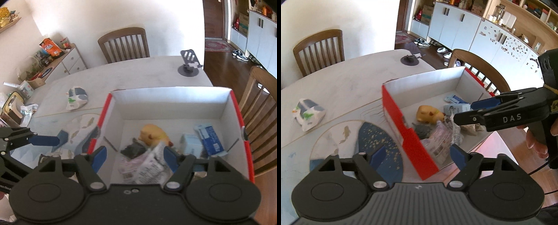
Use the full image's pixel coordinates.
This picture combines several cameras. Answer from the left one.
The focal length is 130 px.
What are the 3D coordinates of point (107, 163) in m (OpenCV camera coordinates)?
(-0.062, 0.100, 0.270)

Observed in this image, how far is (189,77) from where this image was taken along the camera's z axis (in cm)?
41.9

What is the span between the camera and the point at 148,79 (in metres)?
0.46

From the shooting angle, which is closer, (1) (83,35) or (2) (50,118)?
(2) (50,118)

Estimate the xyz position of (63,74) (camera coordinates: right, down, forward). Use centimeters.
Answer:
(-64.0, -38.4, 96.1)

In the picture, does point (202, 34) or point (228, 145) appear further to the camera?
point (202, 34)

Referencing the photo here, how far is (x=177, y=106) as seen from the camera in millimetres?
293

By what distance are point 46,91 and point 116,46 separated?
78.0 centimetres

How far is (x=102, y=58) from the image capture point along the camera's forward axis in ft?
4.08

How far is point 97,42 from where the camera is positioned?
1092 millimetres

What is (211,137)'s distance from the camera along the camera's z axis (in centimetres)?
25.6

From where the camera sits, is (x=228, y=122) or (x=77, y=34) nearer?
(x=228, y=122)

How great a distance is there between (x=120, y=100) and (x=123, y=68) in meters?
0.30

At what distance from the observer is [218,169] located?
70 mm

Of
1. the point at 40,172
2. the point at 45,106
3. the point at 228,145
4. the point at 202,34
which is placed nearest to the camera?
the point at 40,172

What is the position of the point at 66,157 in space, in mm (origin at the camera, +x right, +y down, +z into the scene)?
(-214, 122, 346)

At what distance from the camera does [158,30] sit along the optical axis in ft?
3.15

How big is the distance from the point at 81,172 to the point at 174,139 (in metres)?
0.27

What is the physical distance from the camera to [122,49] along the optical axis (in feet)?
3.69

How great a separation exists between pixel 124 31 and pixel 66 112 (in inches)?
35.55

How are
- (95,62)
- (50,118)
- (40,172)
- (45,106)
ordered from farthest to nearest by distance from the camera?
(95,62)
(45,106)
(50,118)
(40,172)

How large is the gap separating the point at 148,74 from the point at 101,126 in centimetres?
31.9

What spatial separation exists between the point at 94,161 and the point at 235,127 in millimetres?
244
